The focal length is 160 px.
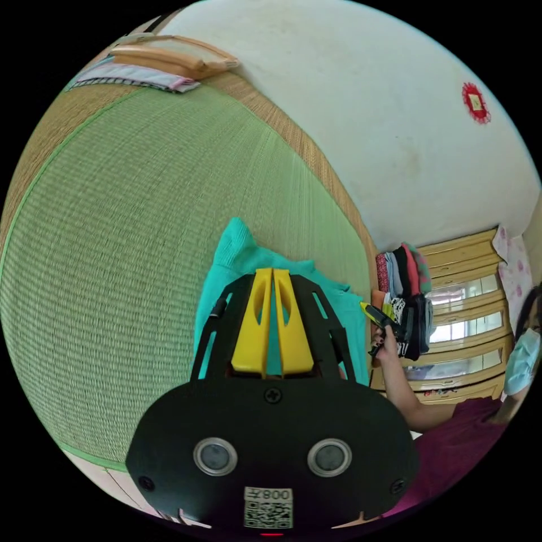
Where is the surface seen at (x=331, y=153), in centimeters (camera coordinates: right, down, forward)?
(42.6, -89.3, 90.9)

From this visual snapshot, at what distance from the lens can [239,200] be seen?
0.352 meters

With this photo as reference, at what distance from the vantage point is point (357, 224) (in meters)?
1.210

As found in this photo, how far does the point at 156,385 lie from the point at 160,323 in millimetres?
98

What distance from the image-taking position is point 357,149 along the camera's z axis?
0.829m

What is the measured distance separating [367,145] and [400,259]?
49.94 inches

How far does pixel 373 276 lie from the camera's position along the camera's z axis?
1.365 meters

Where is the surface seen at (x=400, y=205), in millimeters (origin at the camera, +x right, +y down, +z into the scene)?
(1295, -711, 1210)

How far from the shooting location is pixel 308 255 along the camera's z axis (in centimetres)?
51.2

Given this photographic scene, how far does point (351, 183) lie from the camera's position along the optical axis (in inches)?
44.51

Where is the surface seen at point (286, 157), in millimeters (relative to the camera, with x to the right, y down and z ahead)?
(57, -490, 553)

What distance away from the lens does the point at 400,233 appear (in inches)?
63.43

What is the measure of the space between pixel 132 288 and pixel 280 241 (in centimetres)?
35.1

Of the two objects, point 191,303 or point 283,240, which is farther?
point 283,240

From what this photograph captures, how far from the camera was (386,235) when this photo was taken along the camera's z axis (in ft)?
5.578

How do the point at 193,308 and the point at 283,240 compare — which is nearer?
the point at 193,308

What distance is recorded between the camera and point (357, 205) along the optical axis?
53.51 inches

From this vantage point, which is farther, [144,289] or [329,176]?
[329,176]

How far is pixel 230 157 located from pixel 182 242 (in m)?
0.283

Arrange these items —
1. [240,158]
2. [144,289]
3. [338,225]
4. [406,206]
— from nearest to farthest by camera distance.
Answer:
[144,289] → [240,158] → [338,225] → [406,206]

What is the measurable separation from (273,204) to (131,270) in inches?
15.24

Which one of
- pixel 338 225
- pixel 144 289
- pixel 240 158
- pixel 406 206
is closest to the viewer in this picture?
pixel 144 289

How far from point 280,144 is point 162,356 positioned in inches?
31.92
